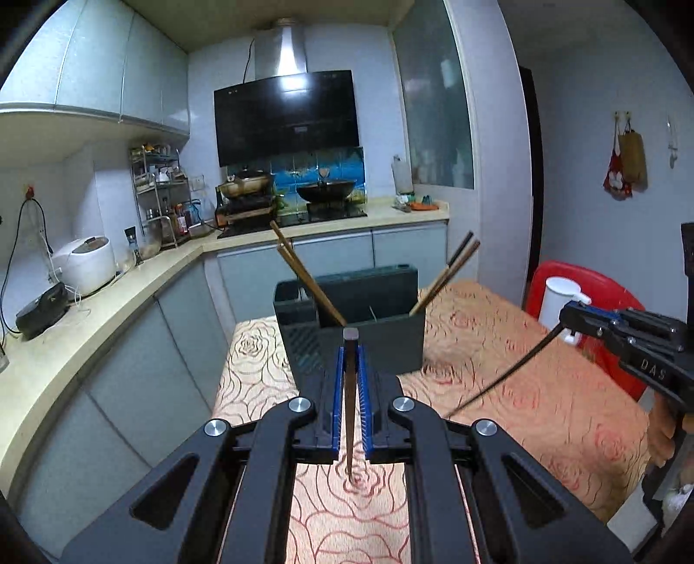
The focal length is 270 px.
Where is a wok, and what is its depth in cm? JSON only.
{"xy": [336, 191], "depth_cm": 128.5}
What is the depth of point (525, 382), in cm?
34.5
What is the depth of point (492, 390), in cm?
34.8
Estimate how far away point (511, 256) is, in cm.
103.3
